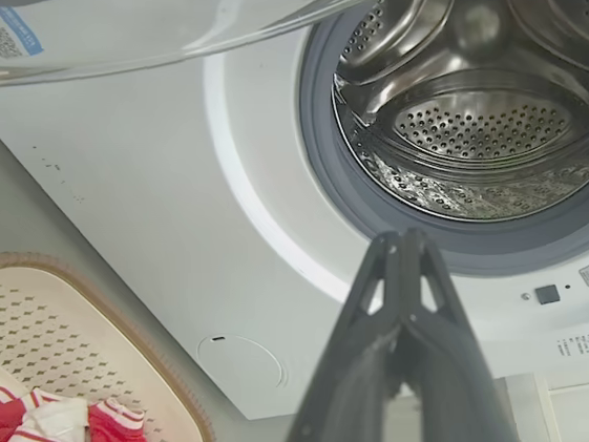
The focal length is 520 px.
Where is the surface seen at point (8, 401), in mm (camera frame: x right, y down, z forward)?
(-246, 158, 510)

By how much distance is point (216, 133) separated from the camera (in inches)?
19.80

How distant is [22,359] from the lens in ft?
1.750

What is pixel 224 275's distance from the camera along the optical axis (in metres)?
0.603

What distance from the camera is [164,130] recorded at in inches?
20.28

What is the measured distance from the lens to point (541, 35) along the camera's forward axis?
0.711 m

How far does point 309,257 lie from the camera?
1.869 feet

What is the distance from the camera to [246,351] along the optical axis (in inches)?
26.39

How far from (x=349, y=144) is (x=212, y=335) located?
0.995ft

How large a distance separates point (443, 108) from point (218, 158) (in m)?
0.461

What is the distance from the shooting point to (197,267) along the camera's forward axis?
0.606 metres

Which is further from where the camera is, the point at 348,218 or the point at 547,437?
the point at 547,437

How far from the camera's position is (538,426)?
5.929ft

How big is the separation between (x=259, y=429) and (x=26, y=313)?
17.20 inches

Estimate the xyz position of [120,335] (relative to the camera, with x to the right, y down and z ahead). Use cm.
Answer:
(-15.1, 10.1, 49.9)

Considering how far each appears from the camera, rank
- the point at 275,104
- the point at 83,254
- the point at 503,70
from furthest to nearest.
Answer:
the point at 503,70, the point at 83,254, the point at 275,104

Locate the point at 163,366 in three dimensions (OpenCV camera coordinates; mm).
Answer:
(-118, 134, 512)

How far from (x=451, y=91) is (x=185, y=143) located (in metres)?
0.479

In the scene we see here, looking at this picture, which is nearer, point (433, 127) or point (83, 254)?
point (83, 254)

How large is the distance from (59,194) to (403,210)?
0.362 m

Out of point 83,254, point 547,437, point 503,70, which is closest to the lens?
point 83,254

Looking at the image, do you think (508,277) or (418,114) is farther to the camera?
(418,114)

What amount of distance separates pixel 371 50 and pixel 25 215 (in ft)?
1.679
